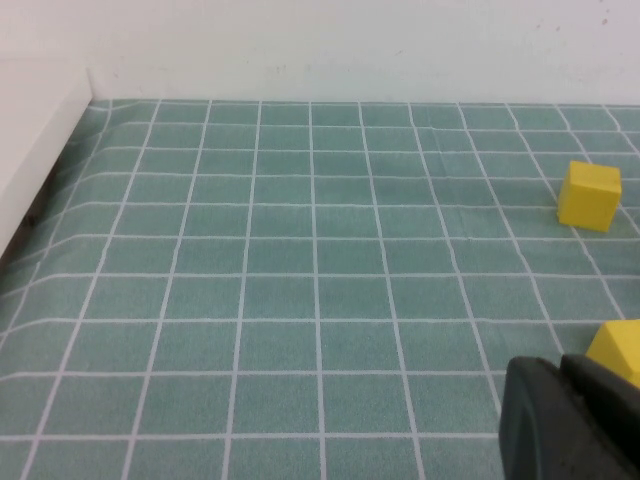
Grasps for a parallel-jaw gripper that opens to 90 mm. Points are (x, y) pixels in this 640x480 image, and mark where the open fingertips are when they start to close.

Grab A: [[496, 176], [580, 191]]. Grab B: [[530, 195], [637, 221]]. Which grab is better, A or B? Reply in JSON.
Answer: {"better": "B", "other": "finger_hits_object"}

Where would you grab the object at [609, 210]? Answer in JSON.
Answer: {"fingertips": [[542, 198], [624, 213]]}

